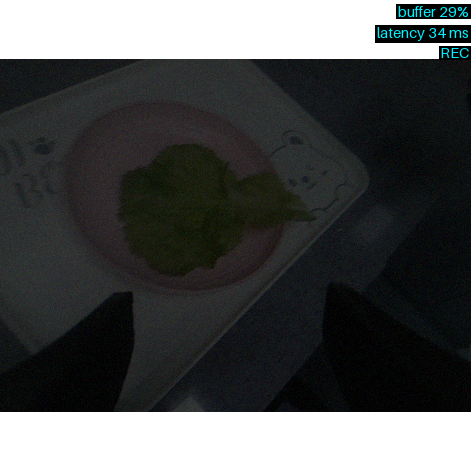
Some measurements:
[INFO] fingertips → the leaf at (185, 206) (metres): 0.208
